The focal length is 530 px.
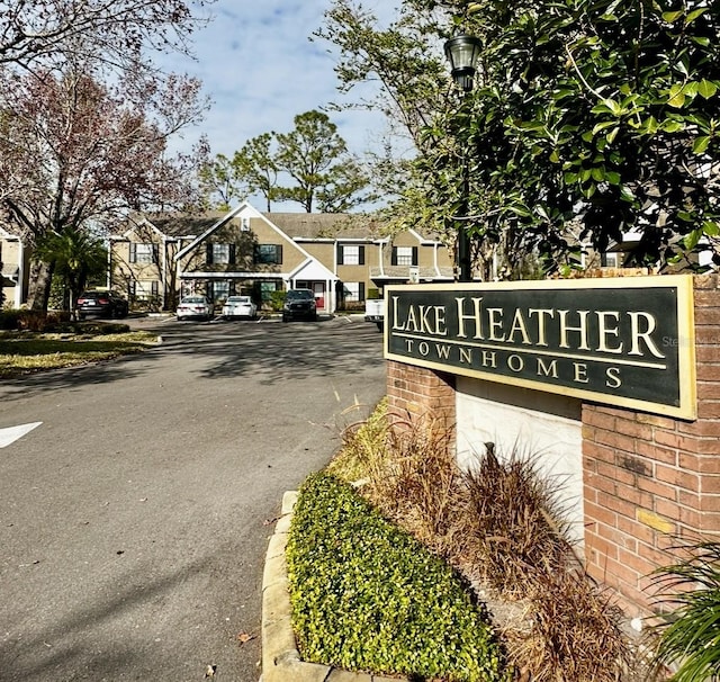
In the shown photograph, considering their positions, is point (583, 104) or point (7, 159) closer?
point (583, 104)

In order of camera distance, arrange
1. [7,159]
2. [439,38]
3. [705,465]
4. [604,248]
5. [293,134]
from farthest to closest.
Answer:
[293,134], [7,159], [439,38], [604,248], [705,465]

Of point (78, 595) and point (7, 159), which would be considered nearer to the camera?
point (78, 595)

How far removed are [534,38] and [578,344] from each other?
7.93ft

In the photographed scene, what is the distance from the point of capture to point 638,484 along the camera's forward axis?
269cm

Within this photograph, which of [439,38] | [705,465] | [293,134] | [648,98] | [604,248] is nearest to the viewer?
[705,465]

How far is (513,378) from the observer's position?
11.6 feet

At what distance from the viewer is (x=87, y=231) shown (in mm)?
27266

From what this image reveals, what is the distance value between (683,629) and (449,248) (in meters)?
12.7

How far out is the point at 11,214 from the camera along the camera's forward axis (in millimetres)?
25078

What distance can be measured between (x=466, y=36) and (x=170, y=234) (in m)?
40.5

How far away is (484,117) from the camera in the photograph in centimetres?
454

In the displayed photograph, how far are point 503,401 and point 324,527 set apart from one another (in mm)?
1652

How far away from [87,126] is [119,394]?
17484 millimetres

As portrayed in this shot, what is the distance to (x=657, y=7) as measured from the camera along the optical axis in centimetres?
299

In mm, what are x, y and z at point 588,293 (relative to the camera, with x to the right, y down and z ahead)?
(1296, -271, 2979)

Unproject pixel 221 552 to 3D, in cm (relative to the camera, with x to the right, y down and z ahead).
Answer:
(-107, 162, 405)

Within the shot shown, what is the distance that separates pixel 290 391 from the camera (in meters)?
10.2

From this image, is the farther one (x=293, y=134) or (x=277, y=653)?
(x=293, y=134)

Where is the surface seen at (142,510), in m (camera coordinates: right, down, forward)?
(-1.97, 1.53, 4.76)

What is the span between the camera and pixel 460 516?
3586 millimetres

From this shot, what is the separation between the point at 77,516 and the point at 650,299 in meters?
4.76

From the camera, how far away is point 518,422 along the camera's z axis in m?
3.93
